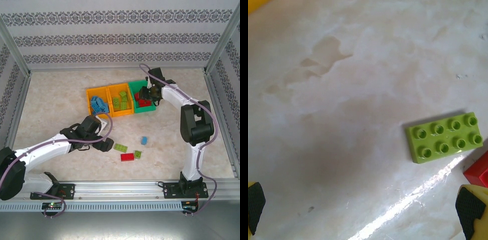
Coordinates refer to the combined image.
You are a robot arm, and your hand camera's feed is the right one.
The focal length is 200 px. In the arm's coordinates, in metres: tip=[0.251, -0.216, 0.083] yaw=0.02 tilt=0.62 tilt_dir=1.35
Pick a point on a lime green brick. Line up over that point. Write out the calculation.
Lime green brick: at (444, 136)
Spot straight below the gripper: (344, 175)
Gap right in the picture: about 0.084 m
Gap up in the picture: about 0.032 m
Picture right, in the arm's axes = (cos(yaw), sin(yaw)) = (cos(0.02), sin(0.02)) = (1.000, 0.020)
Picture up, in the arm's axes = (-sin(yaw), cos(yaw)) = (-0.020, 1.000)
Move = gap right * picture right + gap up * picture up = 0.084 * (1.000, 0.020) + 0.032 * (-0.020, 1.000) = (0.083, 0.034) m
Goal = tip + move = (0.251, -0.216) + (0.083, 0.034) = (0.334, -0.182) m
Distance to move = sqrt(0.083^2 + 0.034^2) = 0.090 m
Already lined up (within 0.02 m)? 0.090 >= 0.02, so no
